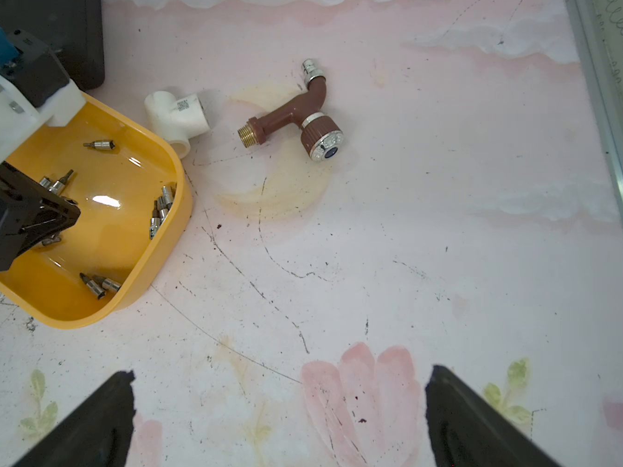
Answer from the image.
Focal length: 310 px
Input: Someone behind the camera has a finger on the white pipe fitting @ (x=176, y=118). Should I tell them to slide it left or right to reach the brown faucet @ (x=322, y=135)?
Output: Right.
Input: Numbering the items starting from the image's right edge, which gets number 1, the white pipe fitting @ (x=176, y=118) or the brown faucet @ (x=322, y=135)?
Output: The brown faucet.
